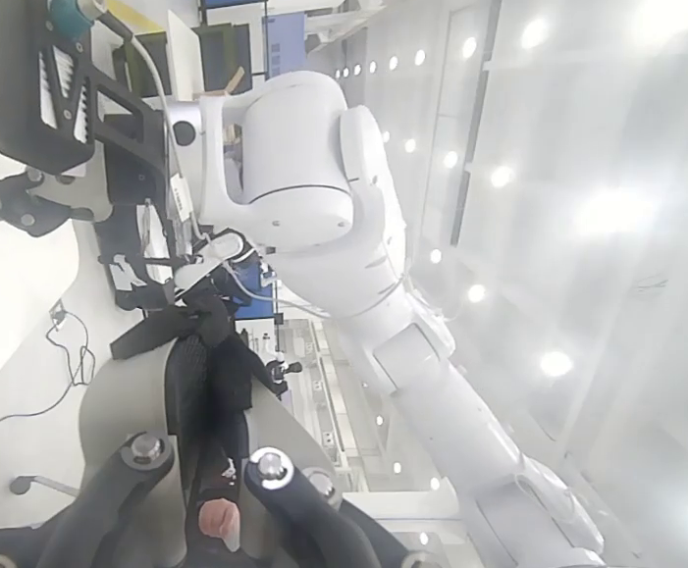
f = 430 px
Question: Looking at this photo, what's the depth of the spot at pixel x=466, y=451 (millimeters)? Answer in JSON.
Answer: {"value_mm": 531}

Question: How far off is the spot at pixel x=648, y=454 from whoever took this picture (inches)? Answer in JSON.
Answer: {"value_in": 166.5}

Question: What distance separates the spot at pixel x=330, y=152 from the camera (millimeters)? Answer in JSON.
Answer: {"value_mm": 313}

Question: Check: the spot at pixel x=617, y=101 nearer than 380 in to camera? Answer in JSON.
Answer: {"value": true}

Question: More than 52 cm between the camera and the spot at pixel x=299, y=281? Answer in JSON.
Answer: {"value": false}

